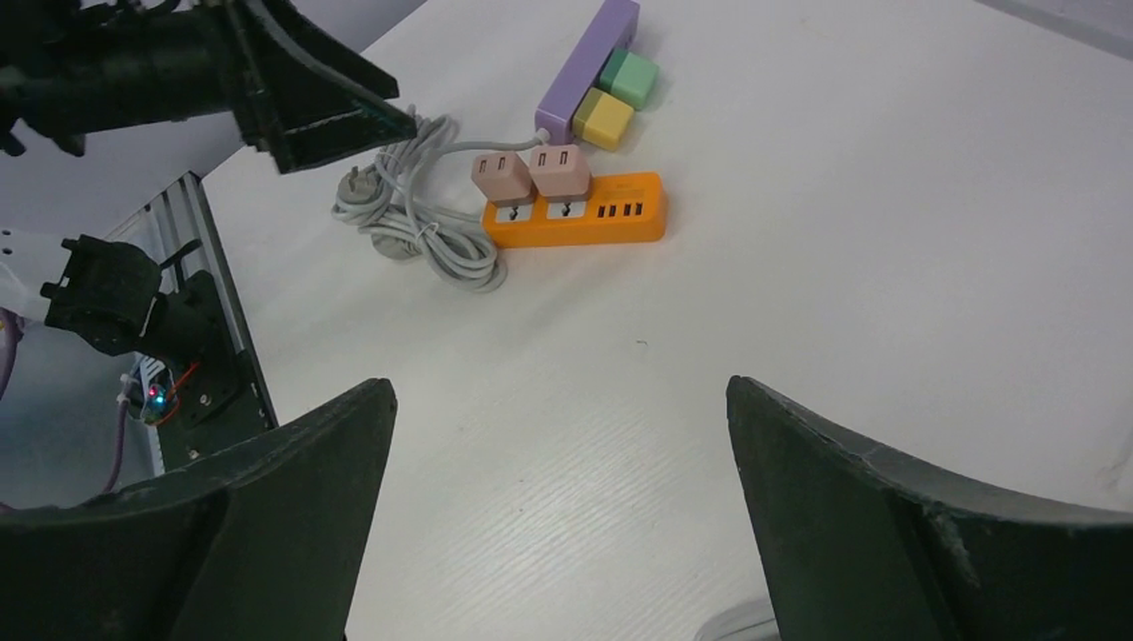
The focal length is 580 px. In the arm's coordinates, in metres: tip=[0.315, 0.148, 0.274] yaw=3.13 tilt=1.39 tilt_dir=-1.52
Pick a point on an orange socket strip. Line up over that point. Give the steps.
Orange socket strip: pixel (619, 217)
Going straight down, the gripper lands at: (694, 531)
Gap right in the picture ≈ -0.032 m
Gap up in the picture ≈ 0.238 m
Picture right, in the arm's axes = (cos(yaw), sin(yaw)) = (cos(3.13), sin(3.13)) = (-1.000, 0.012)
Picture up, in the arm's axes = (-sin(yaw), cos(yaw)) = (-0.012, -1.000)
Move = gap right · picture right + gap up · picture up = -0.032 · (-1.000, 0.012) + 0.238 · (-0.012, -1.000) = (0.029, -0.238) m
Goal = tip + move = (0.315, 0.148) + (0.029, -0.238) = (0.344, -0.090) m
Distance to move = √(0.029² + (-0.238)²) = 0.240 m
Lined up already (within 0.02 m)? 0.240 ≥ 0.02, so no
